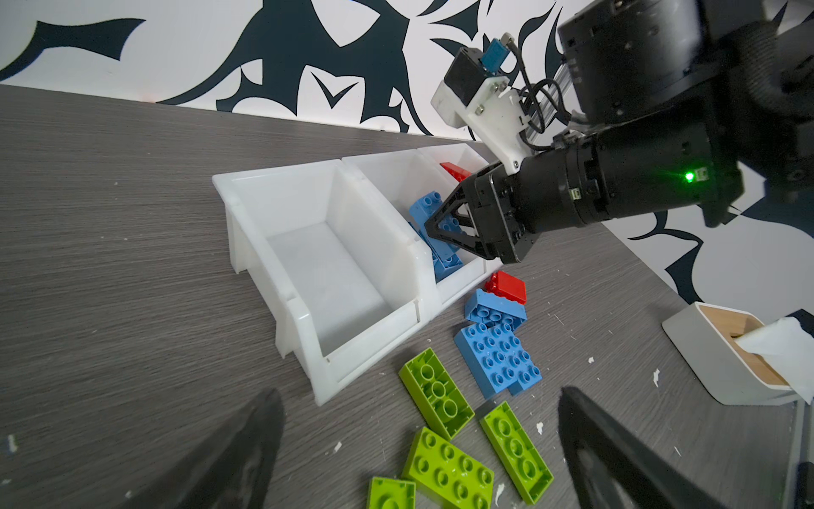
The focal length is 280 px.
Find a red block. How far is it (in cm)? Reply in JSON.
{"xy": [504, 285], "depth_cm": 35.3}
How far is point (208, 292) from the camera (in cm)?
25.0
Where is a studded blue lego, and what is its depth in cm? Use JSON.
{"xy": [490, 310], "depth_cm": 32.6}
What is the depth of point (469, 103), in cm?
22.5
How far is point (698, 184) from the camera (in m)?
0.153
